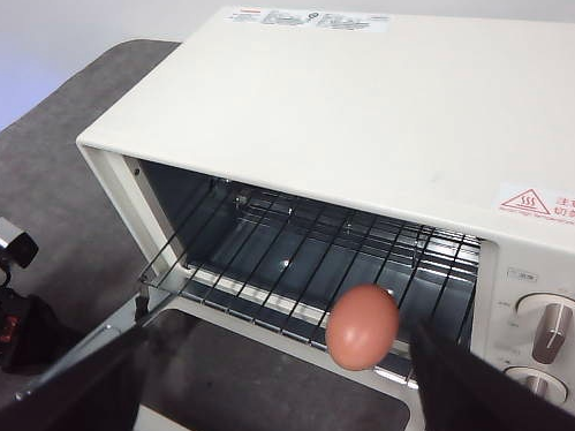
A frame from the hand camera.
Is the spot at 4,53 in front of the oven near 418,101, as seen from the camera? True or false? False
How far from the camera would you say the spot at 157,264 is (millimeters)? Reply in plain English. Looking through the camera, the spot at 157,264 is about 486 mm away.
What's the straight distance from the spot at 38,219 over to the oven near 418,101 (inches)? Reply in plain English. In the real scene, the spot at 38,219 and the oven near 418,101 are separated by 20.2 in, point to point.
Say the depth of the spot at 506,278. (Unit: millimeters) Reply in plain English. The camera is separated from the spot at 506,278 by 263 mm.
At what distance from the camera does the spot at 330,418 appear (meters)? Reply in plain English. The spot at 330,418 sits 0.404 m from the camera.
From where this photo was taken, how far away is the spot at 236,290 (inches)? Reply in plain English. Looking through the camera, the spot at 236,290 is about 17.7 in away.
